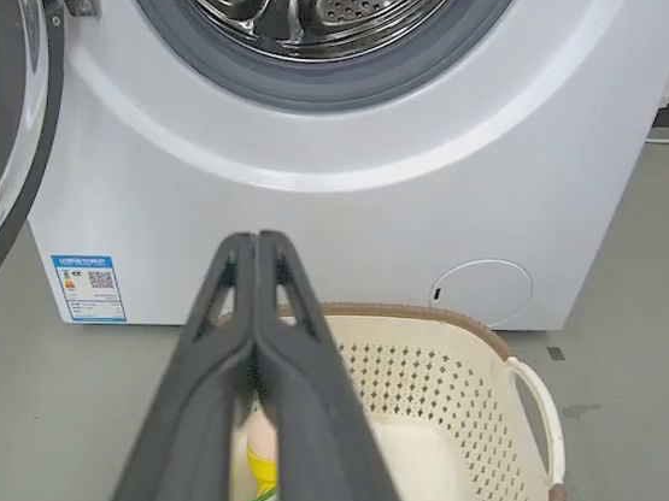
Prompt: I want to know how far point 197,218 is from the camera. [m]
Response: approximately 0.599 m

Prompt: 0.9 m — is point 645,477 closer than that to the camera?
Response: yep

